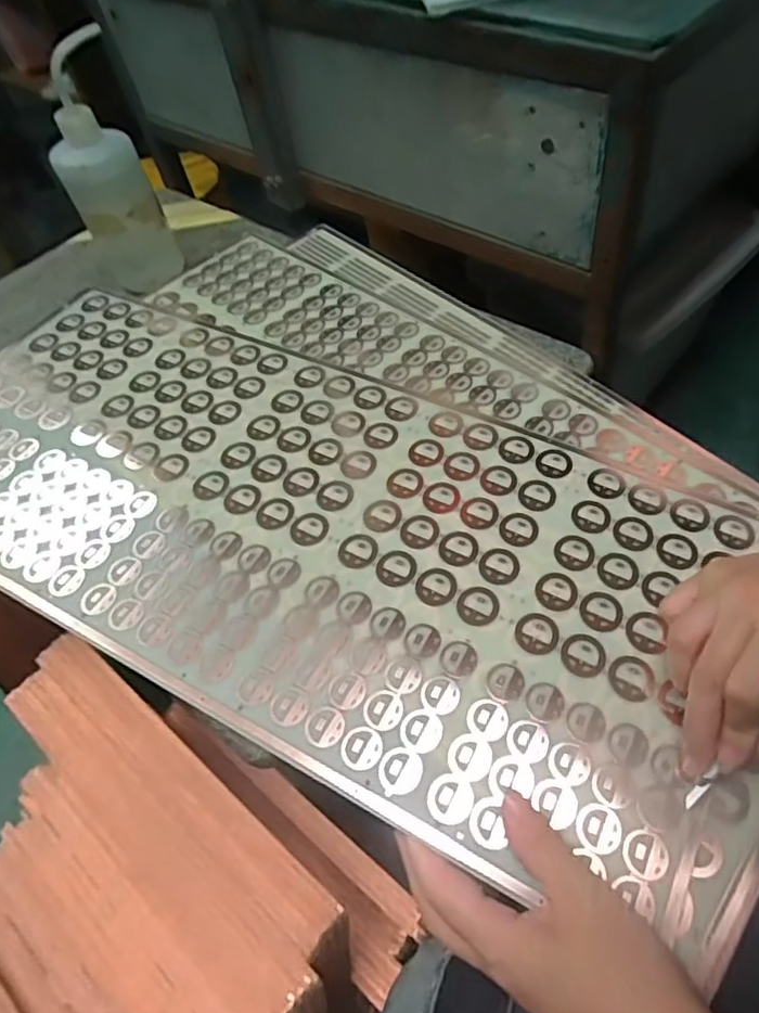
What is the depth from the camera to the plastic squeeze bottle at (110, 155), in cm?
60.1
